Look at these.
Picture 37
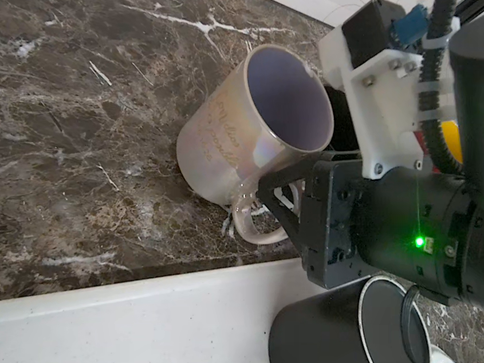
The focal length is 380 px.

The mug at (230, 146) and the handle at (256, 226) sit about 0.08 m from each other.
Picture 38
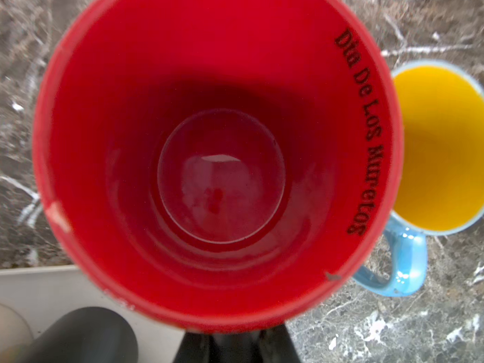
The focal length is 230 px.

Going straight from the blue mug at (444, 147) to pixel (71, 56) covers 0.20 m.
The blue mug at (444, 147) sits 0.15 m from the camera.
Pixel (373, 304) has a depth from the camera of 0.24 m.
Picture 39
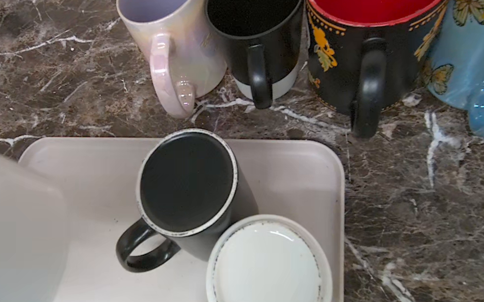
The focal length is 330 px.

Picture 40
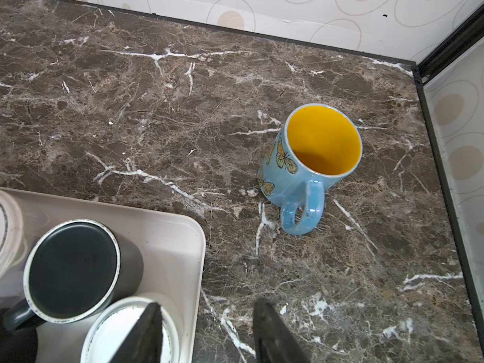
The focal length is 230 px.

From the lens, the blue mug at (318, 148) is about 0.31 m away.
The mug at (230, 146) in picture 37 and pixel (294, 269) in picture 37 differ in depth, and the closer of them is the mug at (230, 146) in picture 37.
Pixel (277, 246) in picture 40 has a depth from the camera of 0.32 m.
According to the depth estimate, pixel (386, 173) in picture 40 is 0.40 m from the camera.
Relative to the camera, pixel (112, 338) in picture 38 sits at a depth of 0.18 m.
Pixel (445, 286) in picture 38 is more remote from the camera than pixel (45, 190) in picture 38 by 0.20 m.
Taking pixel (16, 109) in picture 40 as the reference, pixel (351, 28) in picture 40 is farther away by 0.18 m.
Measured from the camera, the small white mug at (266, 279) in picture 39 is 0.21 m away.
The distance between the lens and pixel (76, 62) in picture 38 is 0.06 m.
